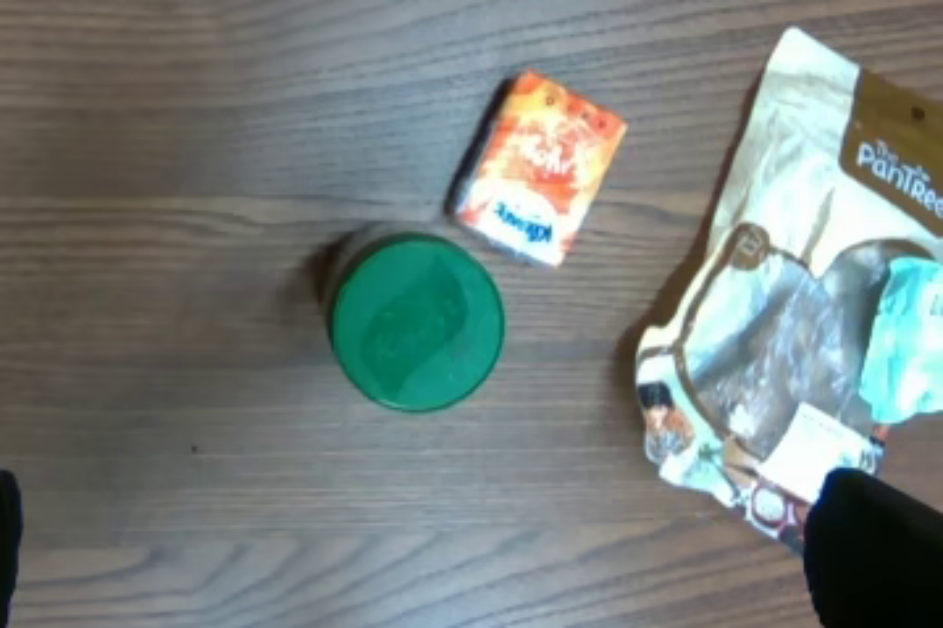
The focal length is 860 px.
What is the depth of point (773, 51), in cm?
41.7
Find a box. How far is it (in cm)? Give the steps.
Location: (539, 166)
Opposite edges: (498, 243), (572, 89)
Size in pixels = sqrt((572 - 498)^2 + (243 - 89)^2) = 171 px
Actual size: about 7.5 cm
Depth = focal length * actual size / size in pixels = 860 * 7.5 / 171 = 37.7 cm
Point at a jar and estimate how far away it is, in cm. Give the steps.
Location: (416, 319)
Opposite edges: (412, 229), (412, 411)
Size in pixels = 411 - 229 = 182 px
Actual size: about 6.8 cm
Depth = focal length * actual size / size in pixels = 860 * 6.8 / 182 = 32.1 cm
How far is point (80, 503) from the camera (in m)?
0.388
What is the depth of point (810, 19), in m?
0.421
